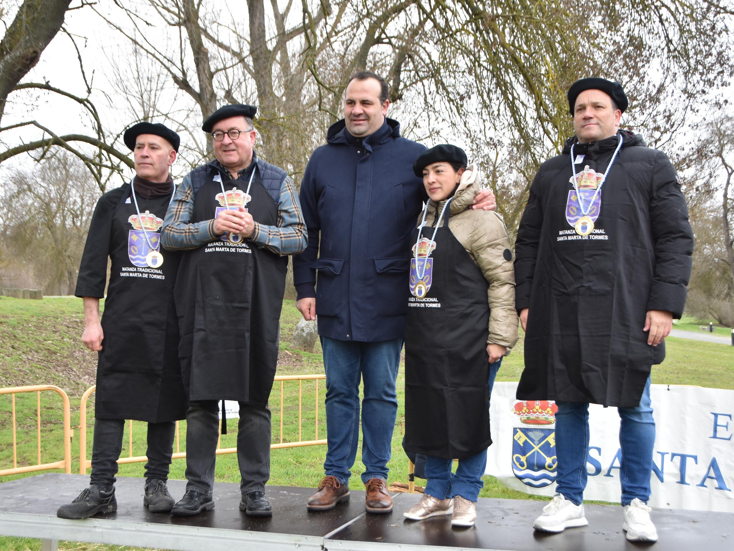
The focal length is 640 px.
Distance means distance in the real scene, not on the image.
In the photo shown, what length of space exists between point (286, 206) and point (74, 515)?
6.06ft

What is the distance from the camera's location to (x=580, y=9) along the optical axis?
801cm

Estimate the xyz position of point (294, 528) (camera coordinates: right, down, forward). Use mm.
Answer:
(-338, 1169, 2984)

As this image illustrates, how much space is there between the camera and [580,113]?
10.0ft

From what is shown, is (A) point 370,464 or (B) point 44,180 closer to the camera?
(A) point 370,464

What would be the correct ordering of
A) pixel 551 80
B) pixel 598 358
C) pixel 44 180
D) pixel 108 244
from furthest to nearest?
1. pixel 44 180
2. pixel 551 80
3. pixel 108 244
4. pixel 598 358

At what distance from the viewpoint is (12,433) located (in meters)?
8.98

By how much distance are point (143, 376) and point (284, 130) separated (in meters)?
8.11

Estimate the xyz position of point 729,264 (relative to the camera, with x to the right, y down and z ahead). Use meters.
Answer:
(19.08, -0.60, 33.95)

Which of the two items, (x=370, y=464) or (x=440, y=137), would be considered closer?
(x=370, y=464)

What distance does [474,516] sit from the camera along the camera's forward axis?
306 cm

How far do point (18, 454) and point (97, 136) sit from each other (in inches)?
164

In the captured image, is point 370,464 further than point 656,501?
No

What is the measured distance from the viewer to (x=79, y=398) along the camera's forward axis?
11.8m

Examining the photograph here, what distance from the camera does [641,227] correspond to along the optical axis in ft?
9.56

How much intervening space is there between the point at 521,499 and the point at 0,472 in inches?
162

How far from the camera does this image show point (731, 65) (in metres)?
8.03

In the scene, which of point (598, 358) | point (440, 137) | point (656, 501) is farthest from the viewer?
point (440, 137)

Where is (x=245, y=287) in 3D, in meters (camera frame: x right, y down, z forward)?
(-0.60, 0.06, 3.17)

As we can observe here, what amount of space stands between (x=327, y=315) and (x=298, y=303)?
0.90 ft

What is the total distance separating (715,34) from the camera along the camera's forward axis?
794 centimetres

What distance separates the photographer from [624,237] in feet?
9.52

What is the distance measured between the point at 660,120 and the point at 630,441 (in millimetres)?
6327
